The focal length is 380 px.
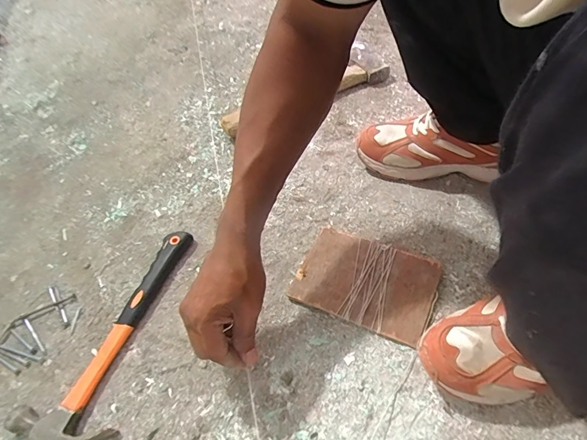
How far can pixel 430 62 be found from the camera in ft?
1.459

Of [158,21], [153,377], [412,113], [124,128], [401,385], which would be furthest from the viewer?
[158,21]

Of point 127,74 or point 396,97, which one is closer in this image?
point 396,97

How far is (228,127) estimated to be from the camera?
670mm

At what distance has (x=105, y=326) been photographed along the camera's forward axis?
0.526m

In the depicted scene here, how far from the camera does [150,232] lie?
0.610 metres

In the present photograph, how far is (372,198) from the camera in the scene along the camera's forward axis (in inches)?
23.14

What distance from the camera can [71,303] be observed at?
0.557 m

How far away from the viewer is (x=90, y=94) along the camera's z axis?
2.702ft

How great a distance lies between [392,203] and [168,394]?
1.314 ft

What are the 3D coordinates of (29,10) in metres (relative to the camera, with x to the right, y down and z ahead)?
(-0.678, -0.543, 1.038)

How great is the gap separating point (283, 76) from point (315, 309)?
0.959 ft

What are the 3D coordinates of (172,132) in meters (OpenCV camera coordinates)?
(-0.225, -0.165, 0.736)

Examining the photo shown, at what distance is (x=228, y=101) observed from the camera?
76.6cm

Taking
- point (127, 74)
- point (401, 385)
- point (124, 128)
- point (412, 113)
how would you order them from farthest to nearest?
point (127, 74), point (124, 128), point (412, 113), point (401, 385)

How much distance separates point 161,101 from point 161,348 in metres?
0.511

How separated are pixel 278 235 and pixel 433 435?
12.77 inches

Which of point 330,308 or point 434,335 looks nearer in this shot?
point 434,335

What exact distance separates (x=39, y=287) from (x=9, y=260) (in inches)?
3.13

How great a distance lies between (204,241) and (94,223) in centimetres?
19.4

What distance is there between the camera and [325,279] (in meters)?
0.509

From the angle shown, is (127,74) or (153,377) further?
(127,74)

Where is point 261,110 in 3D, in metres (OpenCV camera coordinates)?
(-0.031, -0.111, 0.387)
